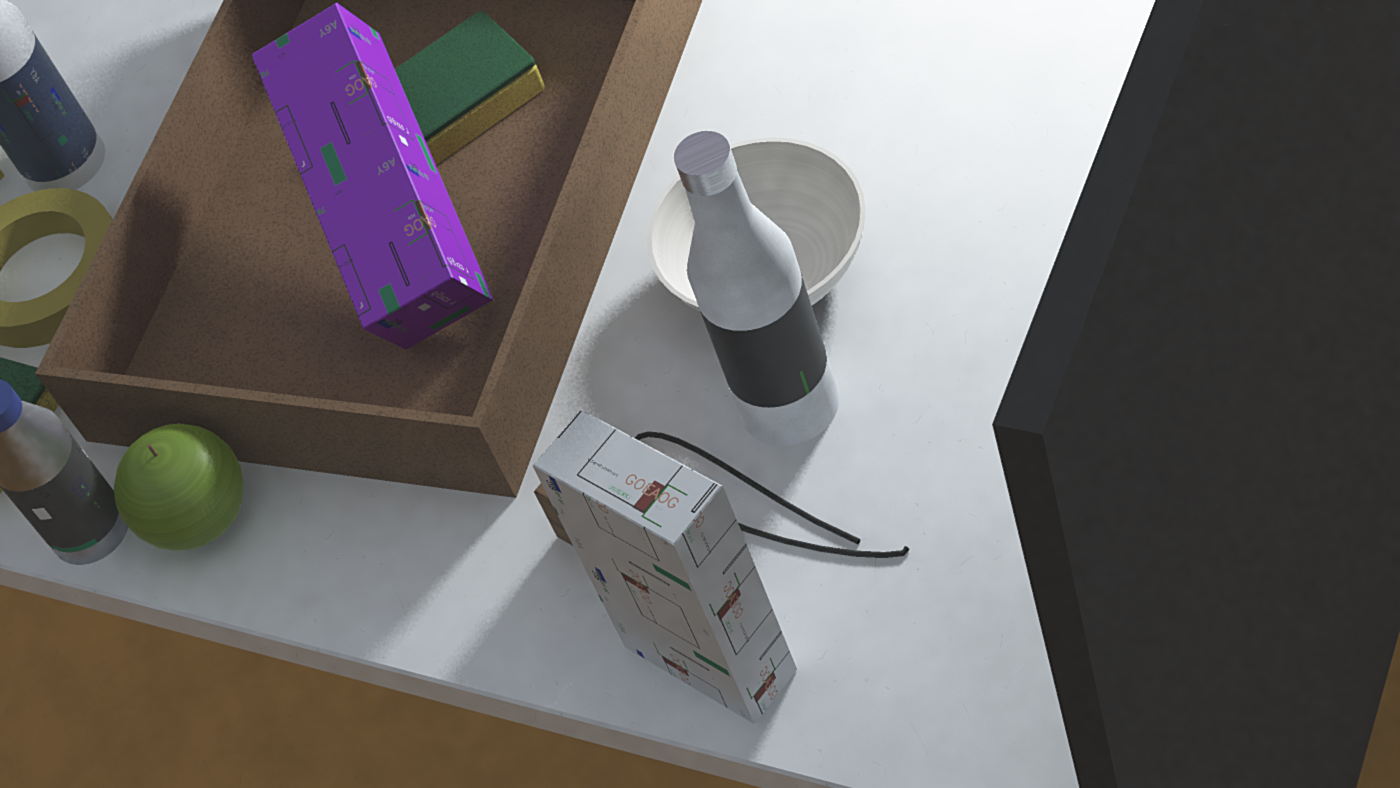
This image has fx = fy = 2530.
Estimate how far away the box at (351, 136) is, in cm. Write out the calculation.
True span ~ 21.3 cm
Endpoints: (303, 23), (435, 331)
Span in the image = sqrt((435 - 303)**2 + (331 - 23)**2) = 335 px
Distance from the camera = focal length * true span / span in the image = 2530 * 21.3 / 335 = 160.9 cm
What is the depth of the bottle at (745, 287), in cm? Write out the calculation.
True span ~ 5.8 cm
Endpoints: (698, 304), (799, 270)
Span in the image = sqrt((799 - 698)**2 + (304 - 270)**2) = 107 px
Distance from the camera = focal length * true span / span in the image = 2530 * 5.8 / 107 = 137.1 cm
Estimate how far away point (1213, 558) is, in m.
1.294
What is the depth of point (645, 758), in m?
2.158
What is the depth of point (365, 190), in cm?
154.6
